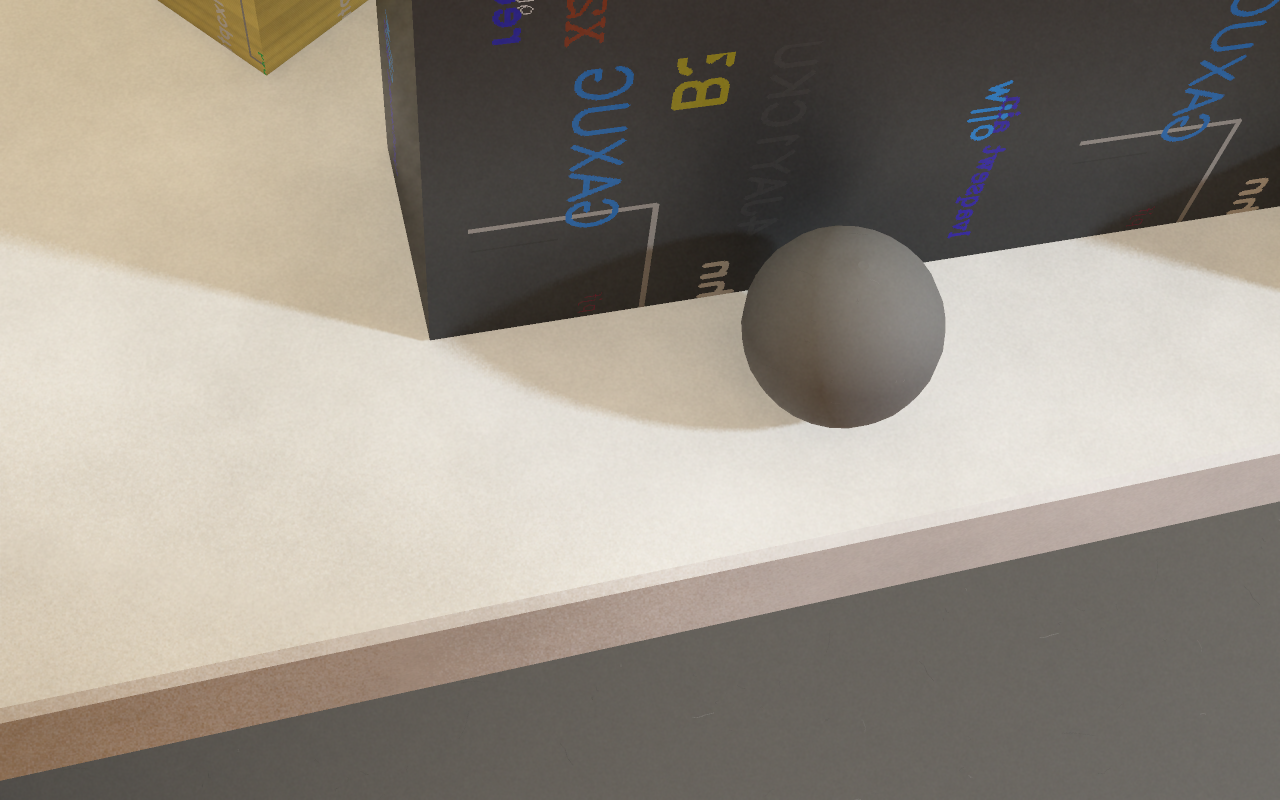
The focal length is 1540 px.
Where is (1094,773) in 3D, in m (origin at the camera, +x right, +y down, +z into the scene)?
(0.342, 0.281, 1.158)

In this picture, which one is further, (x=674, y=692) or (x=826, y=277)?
(x=674, y=692)

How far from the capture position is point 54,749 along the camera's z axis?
0.932 ft

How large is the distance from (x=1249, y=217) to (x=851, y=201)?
106 millimetres

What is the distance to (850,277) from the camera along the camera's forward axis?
285 mm

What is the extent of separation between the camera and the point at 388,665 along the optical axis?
29.2 cm

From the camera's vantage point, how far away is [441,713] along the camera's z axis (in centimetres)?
113.9

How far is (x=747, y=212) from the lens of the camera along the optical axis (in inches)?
12.06

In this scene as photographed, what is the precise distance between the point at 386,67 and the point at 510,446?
80mm

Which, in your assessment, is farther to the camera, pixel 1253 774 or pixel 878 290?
pixel 1253 774

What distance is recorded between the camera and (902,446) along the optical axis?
31.3 cm

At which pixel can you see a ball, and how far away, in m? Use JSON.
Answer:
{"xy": [843, 326], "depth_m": 0.283}

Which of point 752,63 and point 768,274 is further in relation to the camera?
point 768,274

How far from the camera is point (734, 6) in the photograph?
0.842ft

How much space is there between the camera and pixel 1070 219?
0.34 meters

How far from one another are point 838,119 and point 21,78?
0.19m

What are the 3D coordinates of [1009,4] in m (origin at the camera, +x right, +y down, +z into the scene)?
(0.066, -0.070, 0.274)

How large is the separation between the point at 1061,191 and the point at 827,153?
0.204ft
